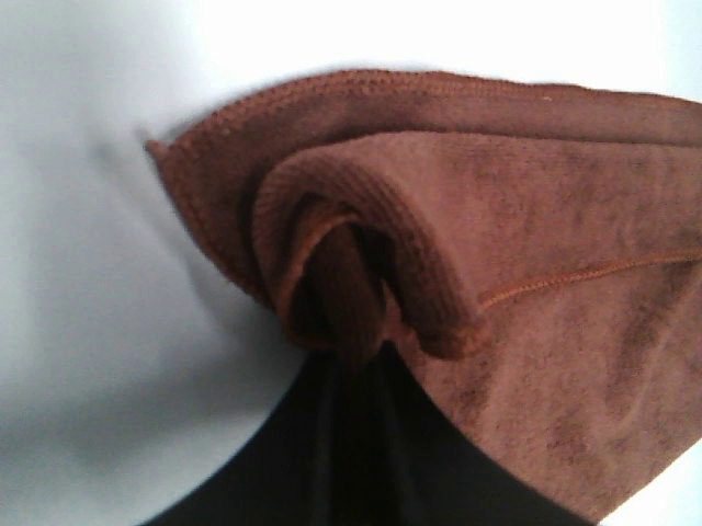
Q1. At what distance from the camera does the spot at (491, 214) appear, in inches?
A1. 5.8 in.

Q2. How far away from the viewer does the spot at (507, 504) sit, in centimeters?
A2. 6.2 cm.

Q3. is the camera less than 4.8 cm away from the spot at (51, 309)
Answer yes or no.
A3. No.

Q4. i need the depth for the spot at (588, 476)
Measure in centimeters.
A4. 17.8 cm.

